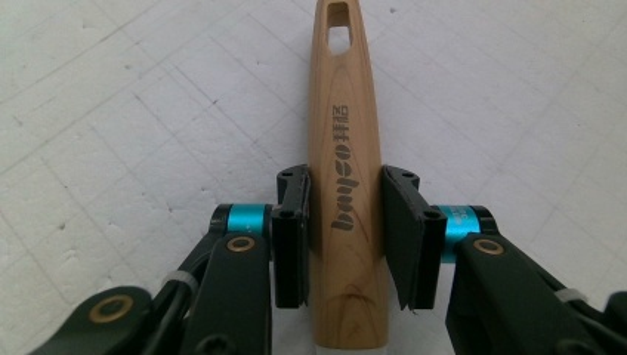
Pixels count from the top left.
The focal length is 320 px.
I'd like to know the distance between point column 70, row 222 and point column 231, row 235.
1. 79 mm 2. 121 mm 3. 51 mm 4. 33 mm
1
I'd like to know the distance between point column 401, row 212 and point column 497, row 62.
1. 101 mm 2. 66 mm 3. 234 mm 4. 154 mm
1
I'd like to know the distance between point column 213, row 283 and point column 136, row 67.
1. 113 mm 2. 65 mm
1
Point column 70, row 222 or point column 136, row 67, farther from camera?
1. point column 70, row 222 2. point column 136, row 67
2
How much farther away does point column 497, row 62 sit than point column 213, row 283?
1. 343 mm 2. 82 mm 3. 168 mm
2
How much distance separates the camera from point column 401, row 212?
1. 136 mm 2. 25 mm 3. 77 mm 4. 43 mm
3
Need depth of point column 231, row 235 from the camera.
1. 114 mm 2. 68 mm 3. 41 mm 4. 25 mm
2
